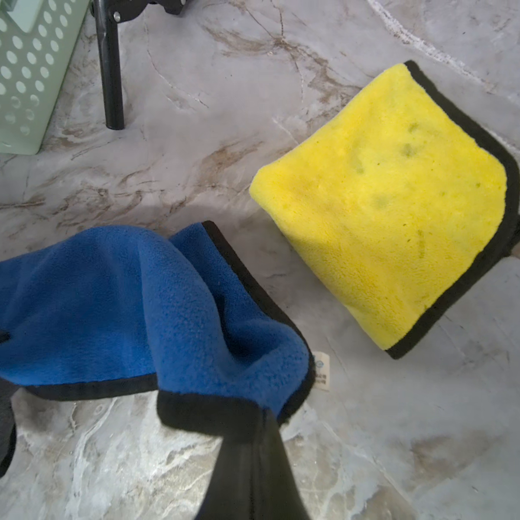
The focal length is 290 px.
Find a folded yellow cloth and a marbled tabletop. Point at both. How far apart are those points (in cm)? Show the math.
Folded yellow cloth: pixel (392, 203), depth ≈ 21.1 cm
Marbled tabletop: pixel (518, 405), depth ≈ 18.5 cm
Difference in the image plane ≈ 14.2 cm
Depth difference = 21.1 − 18.5 = 2.6 cm
Distance = √(difference in the image plane² + depth difference²) = √(14.2² + 2.6²) = 14.4 cm
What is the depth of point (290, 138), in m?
0.25
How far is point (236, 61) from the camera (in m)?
0.28
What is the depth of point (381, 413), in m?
0.20
